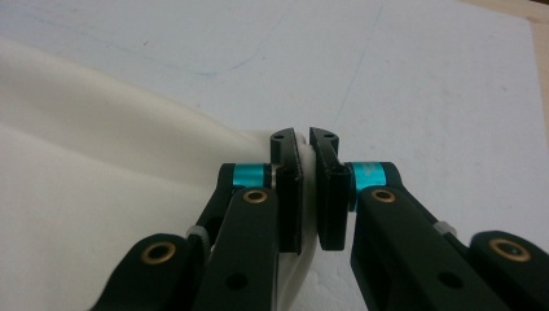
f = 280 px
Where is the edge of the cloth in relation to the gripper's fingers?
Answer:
The edge of the cloth is between the gripper's two fingers.
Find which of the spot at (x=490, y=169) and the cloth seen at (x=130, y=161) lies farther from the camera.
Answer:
spot at (x=490, y=169)
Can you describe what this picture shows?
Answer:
A black robot gripper with shiny blue-green parts is pinching the edge of a cream-coloured cloth over a pale surface with faint blue lines.
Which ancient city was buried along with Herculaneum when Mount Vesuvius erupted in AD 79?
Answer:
Pompeii was buried in that eruption.
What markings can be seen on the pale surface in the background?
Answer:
Faint blue lines
